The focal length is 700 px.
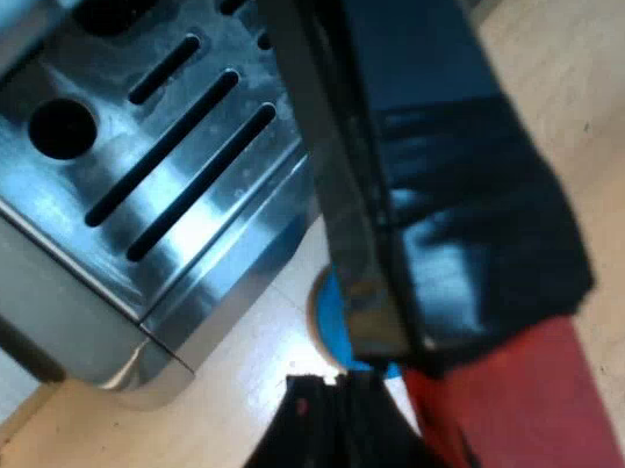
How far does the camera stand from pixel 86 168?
212 mm

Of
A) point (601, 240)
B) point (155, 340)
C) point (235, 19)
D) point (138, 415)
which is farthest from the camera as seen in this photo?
point (601, 240)

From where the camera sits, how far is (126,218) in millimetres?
212

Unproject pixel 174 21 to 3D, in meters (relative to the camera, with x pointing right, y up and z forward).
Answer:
(-0.043, 0.067, 0.227)

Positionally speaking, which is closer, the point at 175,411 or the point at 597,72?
the point at 175,411

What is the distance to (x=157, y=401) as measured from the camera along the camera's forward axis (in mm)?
236

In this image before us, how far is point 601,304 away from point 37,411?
232 mm

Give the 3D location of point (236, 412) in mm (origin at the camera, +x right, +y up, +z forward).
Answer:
(-29, -68, 264)

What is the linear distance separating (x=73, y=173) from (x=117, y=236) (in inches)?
0.88

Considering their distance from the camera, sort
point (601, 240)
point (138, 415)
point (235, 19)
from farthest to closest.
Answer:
point (601, 240)
point (138, 415)
point (235, 19)

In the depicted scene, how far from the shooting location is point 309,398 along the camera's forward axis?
0.333 ft

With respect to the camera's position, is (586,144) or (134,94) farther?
(586,144)

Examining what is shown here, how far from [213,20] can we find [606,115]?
19.1cm

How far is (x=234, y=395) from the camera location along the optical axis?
0.265 m

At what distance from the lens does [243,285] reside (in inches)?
8.92

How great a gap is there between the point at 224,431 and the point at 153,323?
7.2cm

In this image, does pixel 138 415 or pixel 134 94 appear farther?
pixel 138 415

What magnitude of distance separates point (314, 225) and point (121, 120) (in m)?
0.094

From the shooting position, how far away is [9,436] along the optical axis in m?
0.238

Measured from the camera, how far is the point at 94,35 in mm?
221

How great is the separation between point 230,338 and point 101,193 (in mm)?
83

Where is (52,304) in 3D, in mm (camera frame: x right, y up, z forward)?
(-75, -21, 206)

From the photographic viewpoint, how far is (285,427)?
0.093 metres
